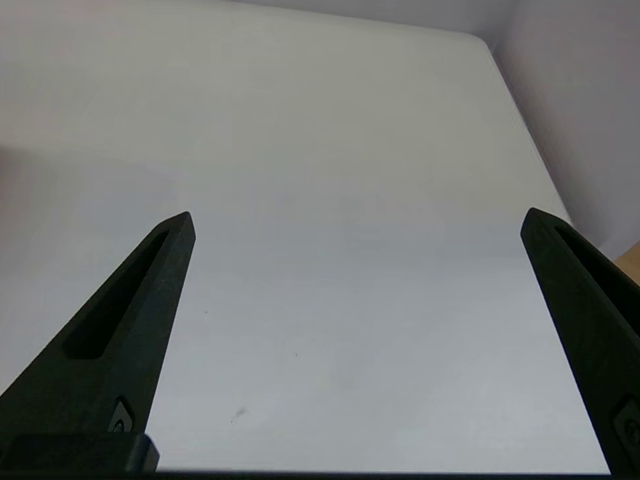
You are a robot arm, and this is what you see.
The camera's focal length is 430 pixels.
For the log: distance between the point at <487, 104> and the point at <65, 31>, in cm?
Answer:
48.8 cm
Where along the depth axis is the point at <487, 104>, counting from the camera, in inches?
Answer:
19.7 in
